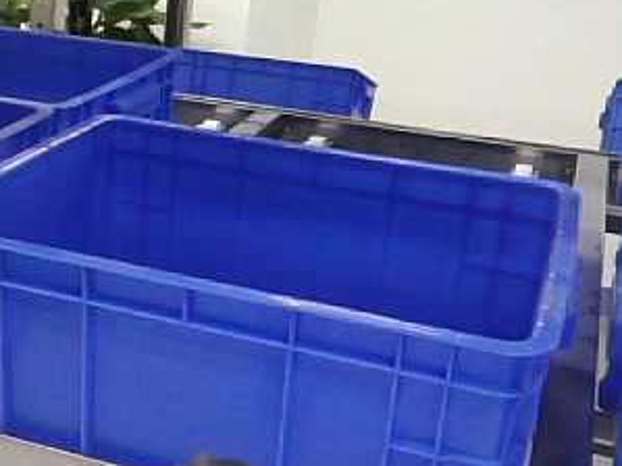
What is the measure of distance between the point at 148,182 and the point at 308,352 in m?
0.38

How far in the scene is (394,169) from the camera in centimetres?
88.0

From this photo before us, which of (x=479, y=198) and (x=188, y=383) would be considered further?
(x=479, y=198)

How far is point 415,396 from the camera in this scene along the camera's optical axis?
60.3cm

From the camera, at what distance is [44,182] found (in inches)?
32.97

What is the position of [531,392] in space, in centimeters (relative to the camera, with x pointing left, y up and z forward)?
(-12.3, -9.0, 59.9)

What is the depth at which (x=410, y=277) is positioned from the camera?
2.963 ft

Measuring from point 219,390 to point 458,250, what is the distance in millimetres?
316

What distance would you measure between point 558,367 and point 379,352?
0.33 m

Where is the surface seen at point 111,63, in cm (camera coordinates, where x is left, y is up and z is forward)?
(24.6, 21.0, 125.5)

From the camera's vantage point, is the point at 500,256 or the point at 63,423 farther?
the point at 500,256

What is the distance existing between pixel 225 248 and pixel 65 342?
30.0 centimetres

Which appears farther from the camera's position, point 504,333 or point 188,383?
point 504,333

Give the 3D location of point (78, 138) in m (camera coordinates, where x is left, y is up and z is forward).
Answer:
(0.204, 0.084, 0.884)

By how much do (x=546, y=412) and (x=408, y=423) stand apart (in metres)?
0.23

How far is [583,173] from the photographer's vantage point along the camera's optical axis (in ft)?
4.63

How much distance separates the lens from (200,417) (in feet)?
2.13

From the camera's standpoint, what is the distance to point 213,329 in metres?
0.62

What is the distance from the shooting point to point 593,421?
0.81 m

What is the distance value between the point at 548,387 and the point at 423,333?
29.4 centimetres

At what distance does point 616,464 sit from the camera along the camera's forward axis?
634mm
